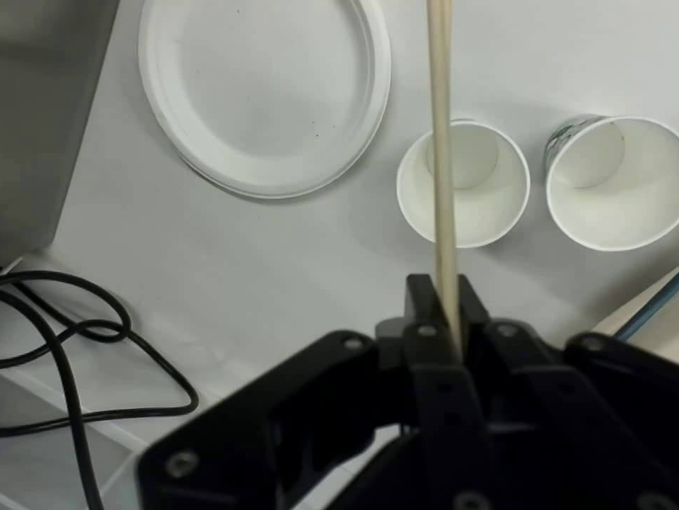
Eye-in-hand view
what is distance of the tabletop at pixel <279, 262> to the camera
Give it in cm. 53.4 cm
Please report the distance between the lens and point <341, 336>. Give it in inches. 4.8 in
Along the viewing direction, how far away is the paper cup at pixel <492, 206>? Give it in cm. 40.5 cm
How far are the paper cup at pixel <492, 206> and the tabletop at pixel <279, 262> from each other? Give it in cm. 22.7 cm
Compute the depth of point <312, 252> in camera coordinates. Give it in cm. 52.1 cm
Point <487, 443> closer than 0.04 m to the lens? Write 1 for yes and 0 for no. 0
